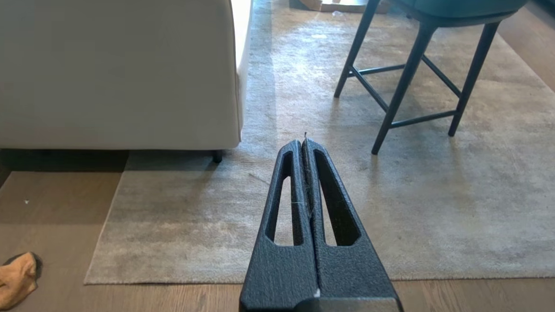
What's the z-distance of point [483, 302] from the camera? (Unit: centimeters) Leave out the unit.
87.6
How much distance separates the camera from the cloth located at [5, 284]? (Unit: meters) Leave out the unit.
0.810
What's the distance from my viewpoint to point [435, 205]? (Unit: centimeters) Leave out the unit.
107.0
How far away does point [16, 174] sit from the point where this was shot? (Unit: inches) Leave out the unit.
42.9
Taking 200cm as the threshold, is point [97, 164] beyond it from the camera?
no
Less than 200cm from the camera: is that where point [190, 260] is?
yes
